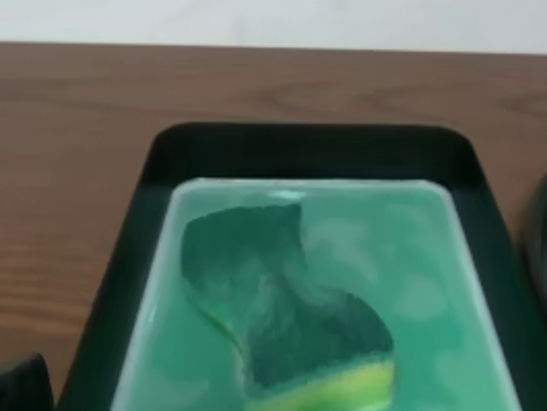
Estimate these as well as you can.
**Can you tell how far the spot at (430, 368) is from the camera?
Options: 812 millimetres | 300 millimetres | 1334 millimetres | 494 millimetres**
300 millimetres

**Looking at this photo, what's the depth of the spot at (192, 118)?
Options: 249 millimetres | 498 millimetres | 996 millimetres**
498 millimetres

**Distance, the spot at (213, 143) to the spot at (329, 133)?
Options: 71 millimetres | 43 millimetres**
71 millimetres

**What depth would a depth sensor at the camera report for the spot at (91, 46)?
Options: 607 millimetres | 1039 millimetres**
607 millimetres

